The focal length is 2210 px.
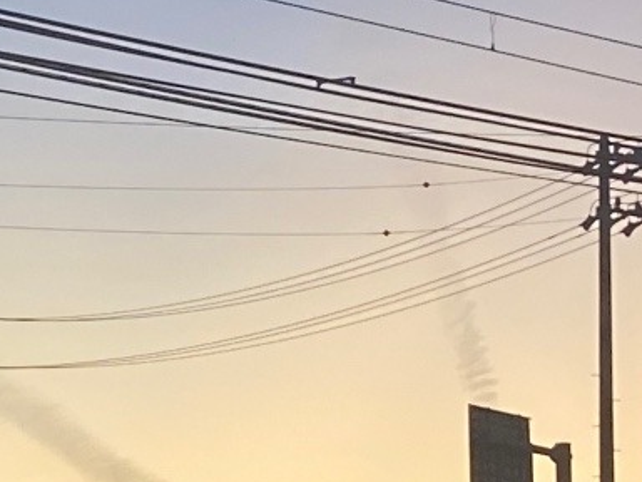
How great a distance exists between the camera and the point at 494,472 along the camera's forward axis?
50.2 meters

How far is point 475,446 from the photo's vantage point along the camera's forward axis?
50.2 metres

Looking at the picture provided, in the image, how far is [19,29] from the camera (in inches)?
849

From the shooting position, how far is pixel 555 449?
4886 cm

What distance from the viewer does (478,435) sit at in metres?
50.4
